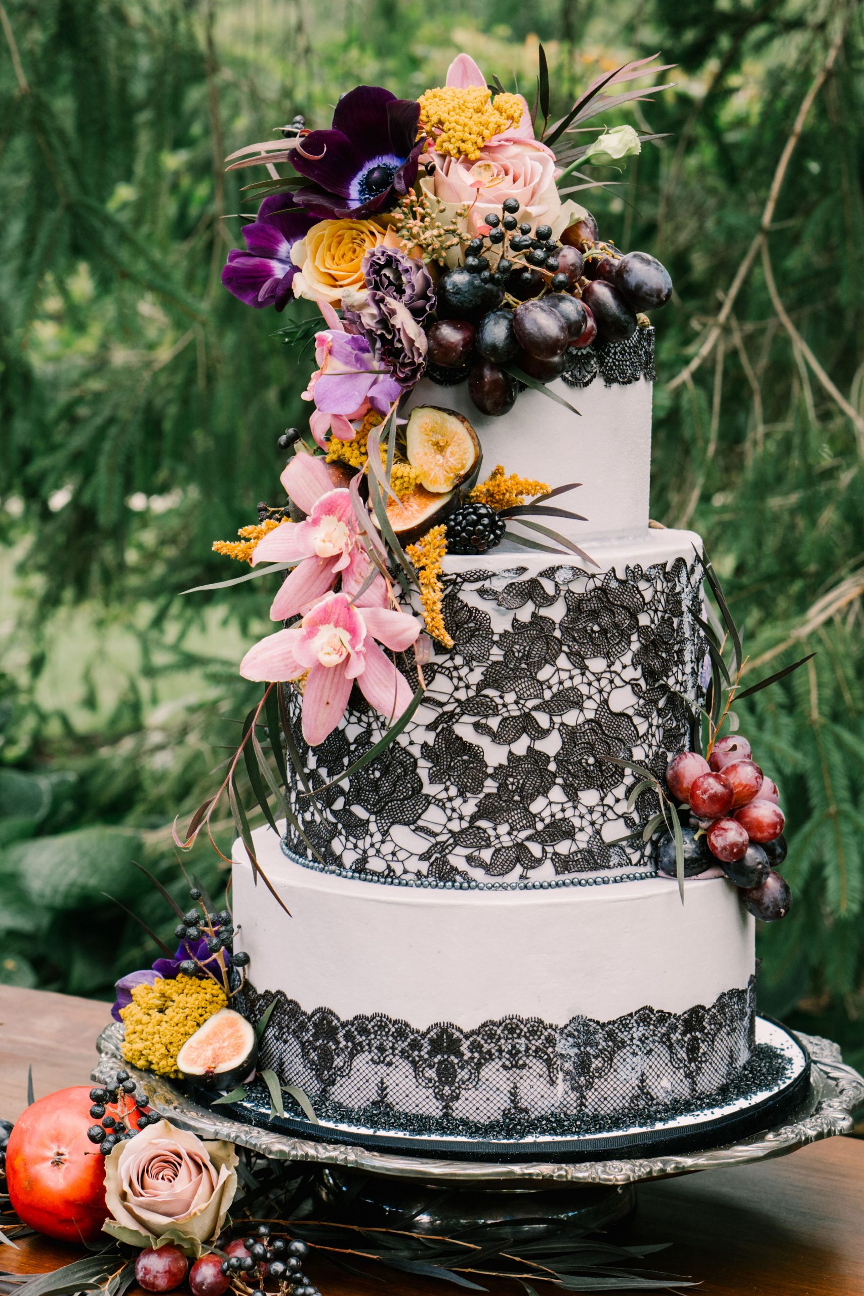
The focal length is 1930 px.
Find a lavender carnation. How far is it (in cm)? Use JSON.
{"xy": [394, 311], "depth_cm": 92.0}
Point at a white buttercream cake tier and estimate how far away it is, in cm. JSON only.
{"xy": [494, 996], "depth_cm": 95.7}
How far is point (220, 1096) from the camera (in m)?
0.99
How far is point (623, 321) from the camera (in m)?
0.98
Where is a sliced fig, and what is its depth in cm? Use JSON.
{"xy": [442, 449], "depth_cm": 94.7}
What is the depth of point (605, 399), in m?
0.99
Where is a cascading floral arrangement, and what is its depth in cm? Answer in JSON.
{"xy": [401, 314], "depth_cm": 91.7}
